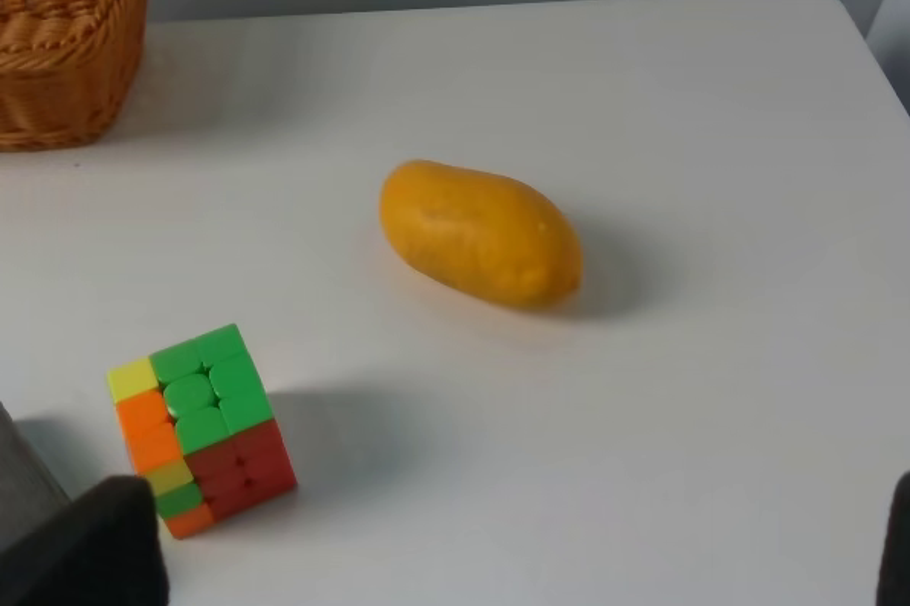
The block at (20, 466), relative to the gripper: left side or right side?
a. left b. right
a
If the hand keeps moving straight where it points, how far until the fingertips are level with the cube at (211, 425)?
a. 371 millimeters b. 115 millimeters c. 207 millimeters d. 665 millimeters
c
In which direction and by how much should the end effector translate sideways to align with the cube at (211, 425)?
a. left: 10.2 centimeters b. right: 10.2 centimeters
a
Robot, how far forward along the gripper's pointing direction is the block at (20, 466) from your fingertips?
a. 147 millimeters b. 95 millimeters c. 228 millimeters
c
